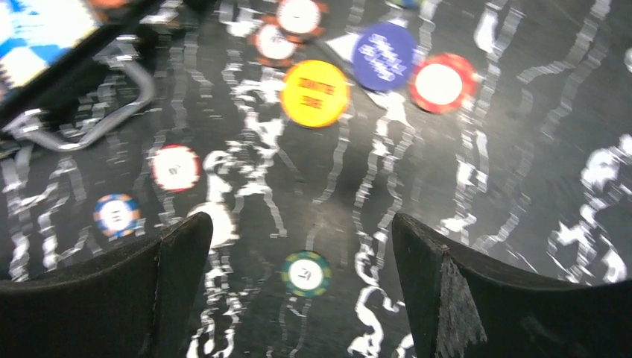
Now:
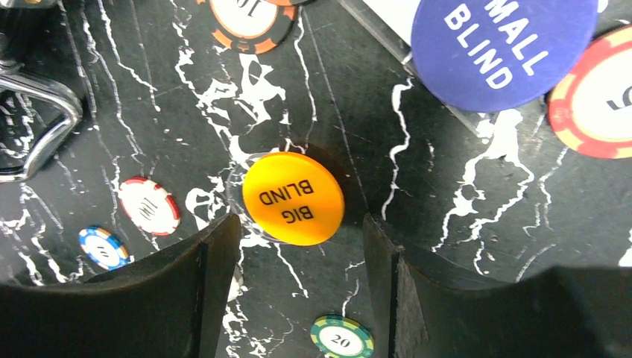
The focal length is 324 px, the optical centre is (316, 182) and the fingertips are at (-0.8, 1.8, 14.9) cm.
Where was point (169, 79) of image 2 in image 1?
[217, 78]
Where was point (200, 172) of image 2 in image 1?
[223, 138]
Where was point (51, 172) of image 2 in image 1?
[98, 147]
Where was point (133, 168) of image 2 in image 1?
[172, 138]
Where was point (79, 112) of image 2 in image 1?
[152, 96]
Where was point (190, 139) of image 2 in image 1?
[222, 115]
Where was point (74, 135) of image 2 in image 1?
[137, 116]
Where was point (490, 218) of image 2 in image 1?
[397, 156]
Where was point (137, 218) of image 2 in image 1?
[162, 178]
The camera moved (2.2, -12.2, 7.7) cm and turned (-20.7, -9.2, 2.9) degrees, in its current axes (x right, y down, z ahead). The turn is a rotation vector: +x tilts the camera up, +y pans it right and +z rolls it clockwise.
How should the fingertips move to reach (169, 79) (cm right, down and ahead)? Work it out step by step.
Match in image 1: (217, 78)
Lens distortion: small
With the camera's turn undone = (217, 78) rotated by (20.7, 9.2, -2.9) degrees = (249, -62)
Parallax in y = -62 - 79 = -141 px
Pixels from centre = -62 - 182 = -244 px
Depth = (focal length × move down - pixels from centre × move ahead) / parallax = (324 × (-12.2) - (-244) × 7.7) / (-141) = (-3952.8 - (-1878.8)) / (-141) = -2074 / (-141) = 14.7 cm
Right of the camera = (x - centre x) × depth / focal length = (169 - 316) × 14.7 / 324 = -6.7 cm
Down from the camera = (y - centre y) × depth / focal length = (79 - 182) × 14.7 / 324 = -4.7 cm
Offset = (right, down, depth) - fingertips = (-6.7, -4.7, 14.7) - (-0.8, 1.8, 14.9) = (-5.9, -6.5, -0.2) cm
Would closing now pinch that exact spot? no
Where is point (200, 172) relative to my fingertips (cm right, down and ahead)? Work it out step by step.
Match in image 1: (223, 138)
Lens distortion: small
With the camera's turn undone = (223, 138) rotated by (20.7, 9.2, -2.9) degrees = (265, 15)
Parallax in y = 15 - 172 = -157 px
Pixels from centre = 15 - 182 = -167 px
Depth = (focal length × move down - pixels from centre × move ahead) / parallax = (324 × (-12.2) - (-167) × 7.7) / (-157) = (-3952.8 - (-1285.9)) / (-157) = -2666.9 / (-157) = 17.0 cm
Right of the camera = (x - centre x) × depth / focal length = (200 - 316) × 17.0 / 324 = -6.1 cm
Down from the camera = (y - centre y) × depth / focal length = (172 - 182) × 17.0 / 324 = -0.5 cm
Offset = (right, down, depth) - fingertips = (-6.1, -0.5, 17.0) - (-0.8, 1.8, 14.9) = (-5.3, -2.3, 2.1) cm
Would closing now pinch that exact spot? no
